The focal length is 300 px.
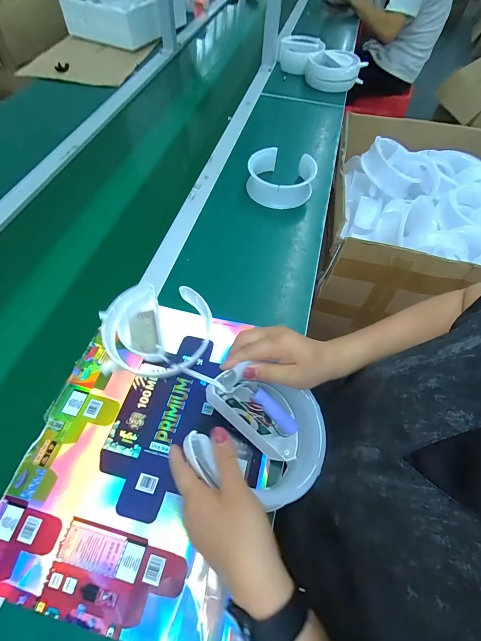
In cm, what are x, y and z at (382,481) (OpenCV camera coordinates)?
(10.2, 11.6, 21.7)

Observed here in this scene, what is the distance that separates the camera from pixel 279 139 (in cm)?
100.9

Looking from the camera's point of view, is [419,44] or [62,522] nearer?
[62,522]

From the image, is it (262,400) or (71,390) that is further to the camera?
(71,390)

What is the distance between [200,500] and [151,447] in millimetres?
126

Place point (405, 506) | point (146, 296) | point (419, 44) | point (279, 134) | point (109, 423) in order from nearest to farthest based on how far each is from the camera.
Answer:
point (405, 506)
point (109, 423)
point (146, 296)
point (279, 134)
point (419, 44)

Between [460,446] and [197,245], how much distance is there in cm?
46.5

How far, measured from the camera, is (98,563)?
0.31m

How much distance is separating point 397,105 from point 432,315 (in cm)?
155.9

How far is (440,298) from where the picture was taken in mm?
409

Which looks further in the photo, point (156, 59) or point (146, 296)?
point (156, 59)

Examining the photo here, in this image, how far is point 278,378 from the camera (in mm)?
334

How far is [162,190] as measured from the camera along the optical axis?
165.8 centimetres

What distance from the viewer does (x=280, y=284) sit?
520 mm

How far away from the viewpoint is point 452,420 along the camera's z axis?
0.21 m

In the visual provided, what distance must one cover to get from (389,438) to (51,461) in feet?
1.22

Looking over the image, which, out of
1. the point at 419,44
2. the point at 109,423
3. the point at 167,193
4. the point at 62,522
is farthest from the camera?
the point at 167,193

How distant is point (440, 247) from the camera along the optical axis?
58.4 centimetres

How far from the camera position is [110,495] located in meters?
0.35

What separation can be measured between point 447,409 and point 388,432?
47 mm

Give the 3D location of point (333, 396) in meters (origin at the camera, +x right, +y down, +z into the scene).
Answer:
(0.113, 0.092, 0.368)

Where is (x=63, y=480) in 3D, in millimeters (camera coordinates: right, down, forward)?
(-205, 186, 351)

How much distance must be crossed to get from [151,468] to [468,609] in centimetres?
30.9
